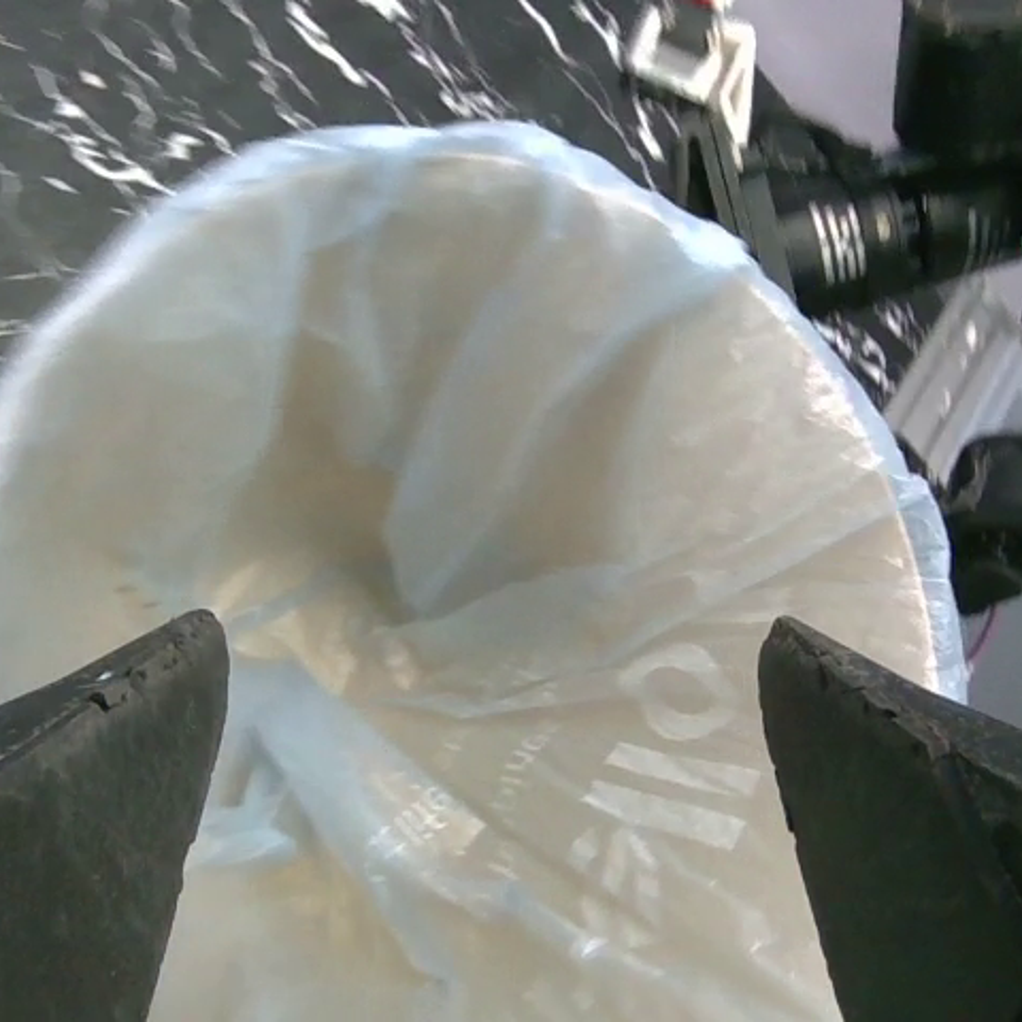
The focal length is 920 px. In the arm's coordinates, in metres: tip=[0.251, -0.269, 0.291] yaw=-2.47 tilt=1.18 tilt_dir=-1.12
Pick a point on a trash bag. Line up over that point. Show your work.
Trash bag: at (424, 409)
Going straight down, the gripper lands at: (183, 706)
Offset right in the picture ≈ 0.039 m
Offset up in the picture ≈ 0.086 m
Picture right, in the arm's axes = (cos(yaw), sin(yaw)) = (cos(-2.47), sin(-2.47)) = (-0.783, -0.622)
Picture up, in the arm's axes = (-sin(yaw), cos(yaw)) = (0.622, -0.783)
Move = offset right · picture right + offset up · picture up = 0.039 · (-0.783, -0.622) + 0.086 · (0.622, -0.783) = (0.023, -0.092) m
Target = tip + move = (0.251, -0.269) + (0.023, -0.092) = (0.274, -0.361) m
Distance to move = √(0.023² + (-0.092)²) = 0.095 m
Lined up before the move (within 0.02 m)? 0.095 ≥ 0.02, so no
